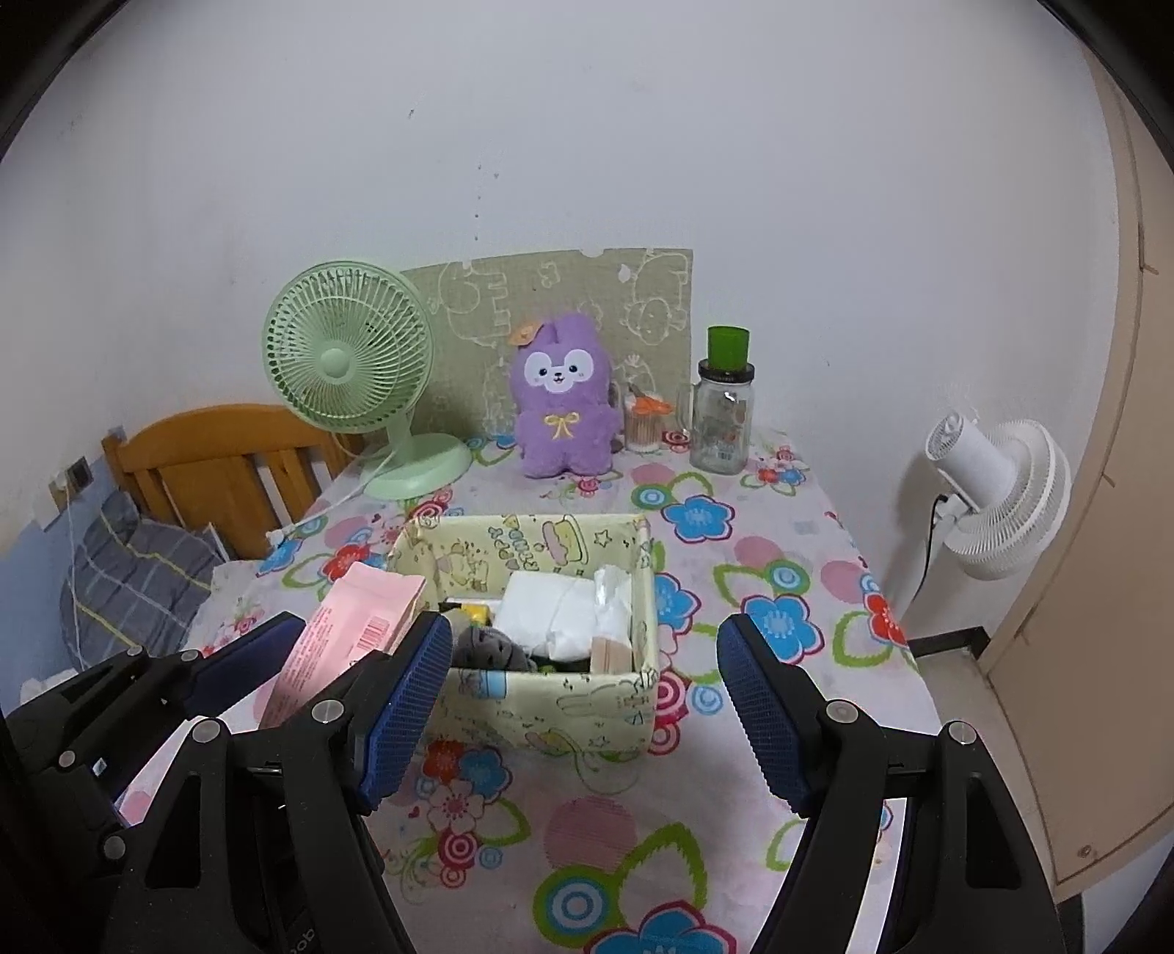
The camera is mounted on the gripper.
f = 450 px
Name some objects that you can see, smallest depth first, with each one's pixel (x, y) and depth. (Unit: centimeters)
1. dark gray plush toy: [475, 646], 26.3 cm
2. white tissue pack: [556, 617], 30.8 cm
3. green desk fan: [348, 346], 41.7 cm
4. glass jar: [722, 401], 52.3 cm
5. purple plush toy: [560, 379], 56.0 cm

